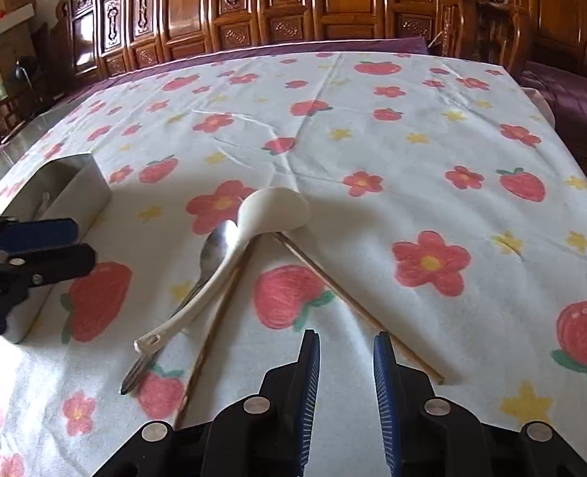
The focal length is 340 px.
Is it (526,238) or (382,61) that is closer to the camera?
(526,238)

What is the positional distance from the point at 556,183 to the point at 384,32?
1.057m

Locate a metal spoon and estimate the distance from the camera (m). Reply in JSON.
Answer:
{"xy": [210, 268], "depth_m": 0.237}

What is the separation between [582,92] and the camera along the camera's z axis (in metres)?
0.637

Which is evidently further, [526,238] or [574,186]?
[574,186]

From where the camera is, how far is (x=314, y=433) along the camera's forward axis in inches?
5.96

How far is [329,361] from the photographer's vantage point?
0.586 feet

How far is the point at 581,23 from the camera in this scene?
705 millimetres

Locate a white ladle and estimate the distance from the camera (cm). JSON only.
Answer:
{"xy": [269, 212], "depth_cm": 23.9}

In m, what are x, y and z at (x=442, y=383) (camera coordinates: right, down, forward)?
(0.079, 0.079, 0.156)

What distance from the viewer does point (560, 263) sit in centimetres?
19.1

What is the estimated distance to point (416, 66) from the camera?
0.499 metres

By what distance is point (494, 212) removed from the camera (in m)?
0.237

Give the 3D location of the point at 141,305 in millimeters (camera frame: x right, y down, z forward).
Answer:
(-114, 47, 228)

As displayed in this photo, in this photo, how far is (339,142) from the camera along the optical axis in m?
0.335

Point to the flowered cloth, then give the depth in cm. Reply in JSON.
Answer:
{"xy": [457, 154], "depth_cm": 29.9}

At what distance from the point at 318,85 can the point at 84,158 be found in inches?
13.22

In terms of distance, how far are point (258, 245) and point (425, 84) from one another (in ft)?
1.210

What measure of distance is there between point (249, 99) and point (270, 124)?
0.342 ft

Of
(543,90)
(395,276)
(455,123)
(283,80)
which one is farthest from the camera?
(543,90)
